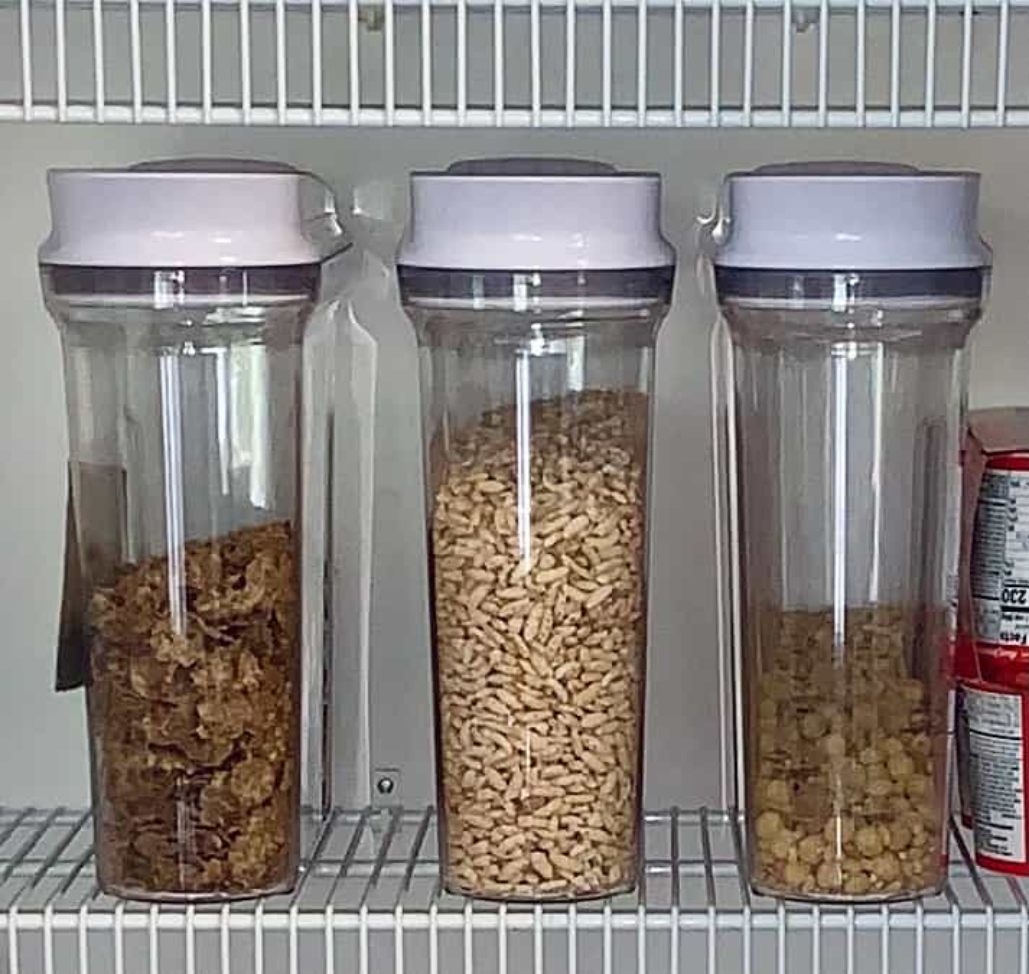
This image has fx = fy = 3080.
How big is the cylindrical storage canister at (537, 512) along its longest side (meters)? Roughly is fine. Answer: The overall length of the cylindrical storage canister at (537, 512) works out to 0.3 meters.
